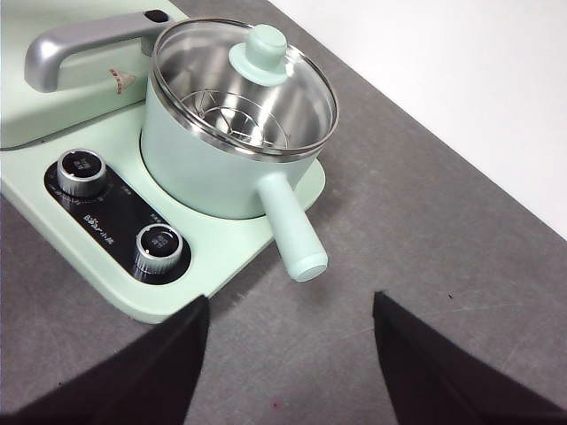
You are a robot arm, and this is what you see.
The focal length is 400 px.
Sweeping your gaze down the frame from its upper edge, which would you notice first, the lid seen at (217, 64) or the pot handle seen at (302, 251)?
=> the lid
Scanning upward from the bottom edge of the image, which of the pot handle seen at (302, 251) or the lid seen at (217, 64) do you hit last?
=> the lid
